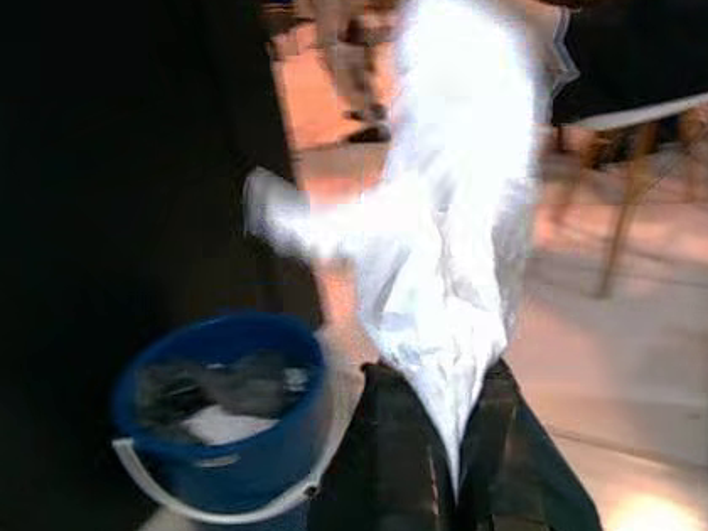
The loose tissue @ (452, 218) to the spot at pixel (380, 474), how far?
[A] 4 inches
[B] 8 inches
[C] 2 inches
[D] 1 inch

C

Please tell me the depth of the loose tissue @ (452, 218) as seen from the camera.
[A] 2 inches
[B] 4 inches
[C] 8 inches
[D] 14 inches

B

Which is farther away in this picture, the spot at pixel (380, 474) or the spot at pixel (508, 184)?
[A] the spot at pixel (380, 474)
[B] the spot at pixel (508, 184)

B

